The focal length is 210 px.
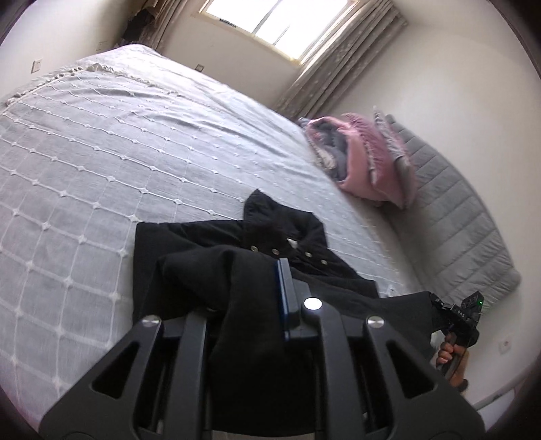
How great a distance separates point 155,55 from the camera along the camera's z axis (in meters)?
0.918

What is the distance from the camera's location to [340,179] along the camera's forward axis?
107.2cm

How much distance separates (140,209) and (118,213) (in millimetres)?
45

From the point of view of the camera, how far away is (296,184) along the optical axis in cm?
78.5

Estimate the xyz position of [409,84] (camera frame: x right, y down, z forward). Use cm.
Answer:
(150.8, -134.3, 139.0)

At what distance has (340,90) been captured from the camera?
82.10 inches

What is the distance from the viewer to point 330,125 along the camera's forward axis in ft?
3.878

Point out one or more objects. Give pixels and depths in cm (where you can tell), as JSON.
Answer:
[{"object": "grey bedspread", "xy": [101, 142], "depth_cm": 34.0}, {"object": "black coat", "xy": [237, 250]}]

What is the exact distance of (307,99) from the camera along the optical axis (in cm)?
210.4

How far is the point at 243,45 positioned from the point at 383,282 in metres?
2.399

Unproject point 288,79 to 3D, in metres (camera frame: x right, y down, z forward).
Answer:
(0.313, -1.587, 2.031)

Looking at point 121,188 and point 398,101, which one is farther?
point 398,101

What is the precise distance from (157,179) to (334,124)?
112.9cm

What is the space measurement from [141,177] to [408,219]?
1.439 m

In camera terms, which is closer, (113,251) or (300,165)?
(113,251)

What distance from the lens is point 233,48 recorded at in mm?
1669

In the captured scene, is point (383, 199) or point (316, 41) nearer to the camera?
point (383, 199)

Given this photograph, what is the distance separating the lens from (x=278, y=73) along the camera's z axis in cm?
196.2
